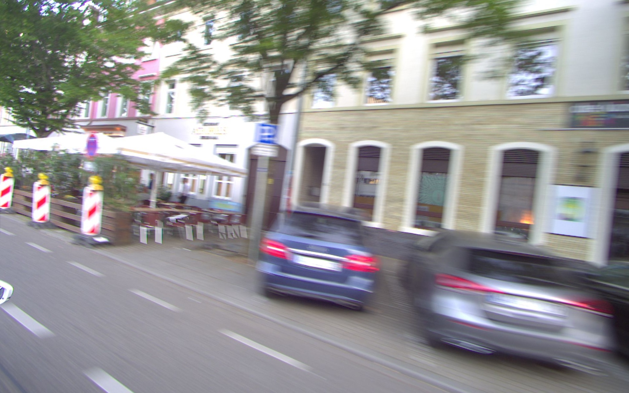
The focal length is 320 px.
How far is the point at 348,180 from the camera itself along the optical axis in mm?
11307

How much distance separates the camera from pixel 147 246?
26.0 feet

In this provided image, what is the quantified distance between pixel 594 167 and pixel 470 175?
274 cm

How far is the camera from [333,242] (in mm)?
4519

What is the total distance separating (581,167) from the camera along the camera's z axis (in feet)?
25.8

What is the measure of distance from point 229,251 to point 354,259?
4612mm

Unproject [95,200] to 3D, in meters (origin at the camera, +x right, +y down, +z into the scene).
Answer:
(-5.02, -0.11, 7.36)

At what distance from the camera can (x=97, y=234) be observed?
295 inches

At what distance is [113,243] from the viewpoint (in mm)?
7396

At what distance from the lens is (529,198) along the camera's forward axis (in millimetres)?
12809

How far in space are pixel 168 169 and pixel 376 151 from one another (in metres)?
8.14

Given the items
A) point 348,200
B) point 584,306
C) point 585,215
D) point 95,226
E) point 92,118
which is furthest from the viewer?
point 92,118

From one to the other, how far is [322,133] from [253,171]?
3675 millimetres

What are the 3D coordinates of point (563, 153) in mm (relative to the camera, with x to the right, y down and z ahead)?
(6324, -1282, 8241)

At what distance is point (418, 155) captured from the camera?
10.1 m

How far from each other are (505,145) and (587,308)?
665cm

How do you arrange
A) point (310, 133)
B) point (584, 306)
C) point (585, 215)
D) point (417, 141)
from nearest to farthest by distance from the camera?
point (584, 306) → point (585, 215) → point (417, 141) → point (310, 133)

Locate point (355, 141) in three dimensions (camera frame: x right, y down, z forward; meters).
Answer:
(1.38, -2.12, 11.26)

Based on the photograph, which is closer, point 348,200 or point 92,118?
point 348,200

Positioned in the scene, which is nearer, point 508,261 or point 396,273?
point 508,261

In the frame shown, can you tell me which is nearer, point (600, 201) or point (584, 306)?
point (584, 306)

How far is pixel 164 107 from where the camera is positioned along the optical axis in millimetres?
17398

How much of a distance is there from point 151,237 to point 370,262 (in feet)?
23.2
